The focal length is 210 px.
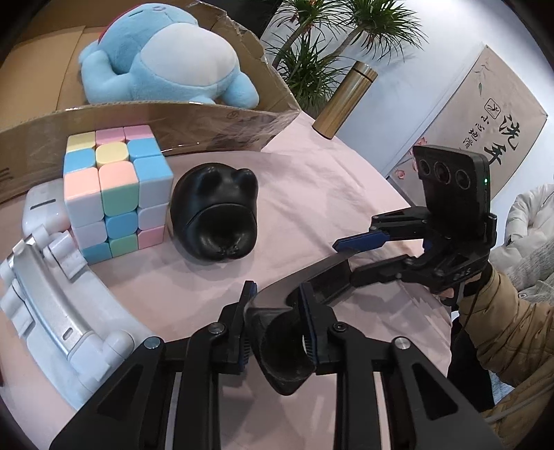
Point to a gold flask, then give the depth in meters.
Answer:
(347,99), 0.419 meters

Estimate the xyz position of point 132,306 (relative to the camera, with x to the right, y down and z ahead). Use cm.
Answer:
(-8.8, 4.9, 10.2)

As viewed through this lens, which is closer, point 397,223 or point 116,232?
point 116,232

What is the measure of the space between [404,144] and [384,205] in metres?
1.424

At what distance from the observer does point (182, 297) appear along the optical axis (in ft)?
0.407

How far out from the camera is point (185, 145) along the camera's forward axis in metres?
0.169

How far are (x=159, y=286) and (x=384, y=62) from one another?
1870mm

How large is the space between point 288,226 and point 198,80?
0.545 ft

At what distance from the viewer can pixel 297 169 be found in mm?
289

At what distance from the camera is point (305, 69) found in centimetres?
101.7

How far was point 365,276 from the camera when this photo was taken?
147mm

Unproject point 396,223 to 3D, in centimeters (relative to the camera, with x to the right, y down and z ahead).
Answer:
(12.7, -0.4, 19.3)

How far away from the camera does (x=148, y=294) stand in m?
0.113

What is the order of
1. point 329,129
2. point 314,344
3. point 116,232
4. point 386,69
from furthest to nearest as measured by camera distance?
point 386,69 > point 329,129 > point 116,232 > point 314,344

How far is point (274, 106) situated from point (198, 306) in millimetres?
221

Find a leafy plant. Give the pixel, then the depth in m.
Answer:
(309, 70), 1.020 m

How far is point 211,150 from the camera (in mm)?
208

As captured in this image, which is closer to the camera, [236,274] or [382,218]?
[236,274]

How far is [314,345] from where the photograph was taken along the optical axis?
0.235ft
